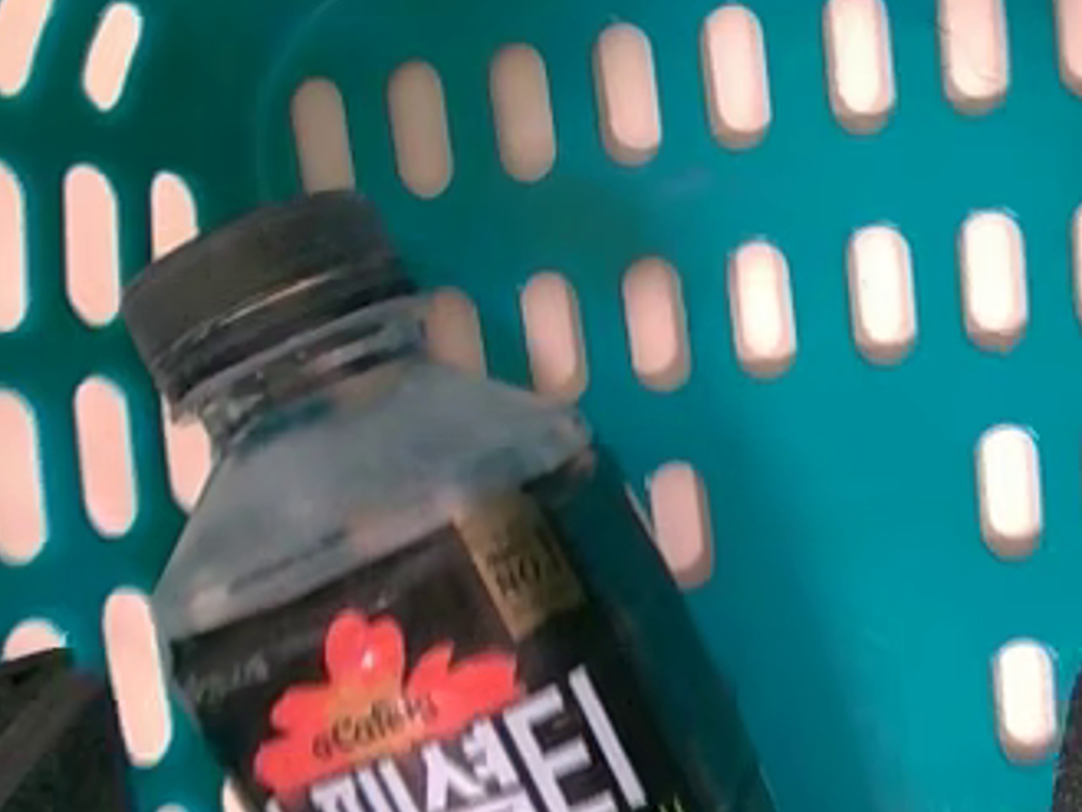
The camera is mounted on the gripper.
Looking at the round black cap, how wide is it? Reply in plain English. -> I'd say 0.017 metres.
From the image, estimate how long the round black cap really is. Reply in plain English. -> About 0.038 metres.
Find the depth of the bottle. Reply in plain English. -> Around 0.165 metres.
